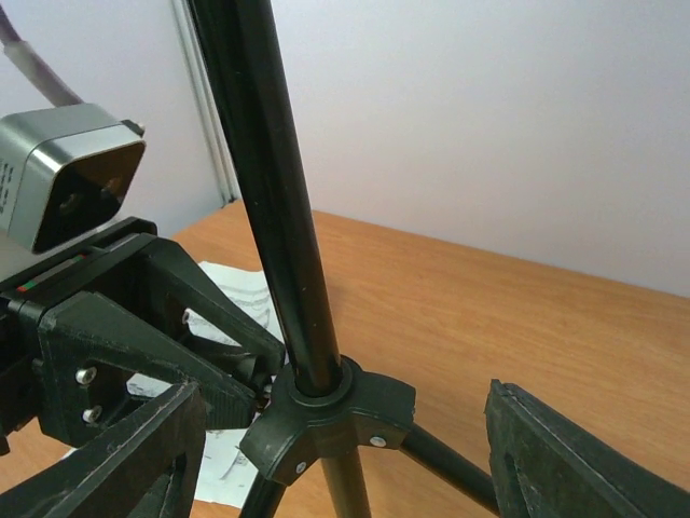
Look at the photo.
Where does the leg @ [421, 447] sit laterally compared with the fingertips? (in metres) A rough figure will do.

0.03 metres to the right

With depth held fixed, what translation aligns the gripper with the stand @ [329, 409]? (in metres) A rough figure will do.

0.01 metres to the left; 0.05 metres down

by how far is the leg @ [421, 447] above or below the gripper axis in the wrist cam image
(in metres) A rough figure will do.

0.06 metres down

